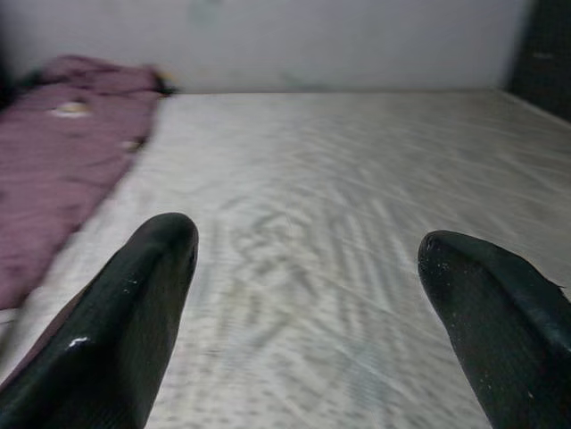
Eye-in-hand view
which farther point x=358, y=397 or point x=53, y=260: point x=53, y=260
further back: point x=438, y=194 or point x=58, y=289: point x=438, y=194
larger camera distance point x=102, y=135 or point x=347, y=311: point x=102, y=135
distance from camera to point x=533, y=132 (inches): 42
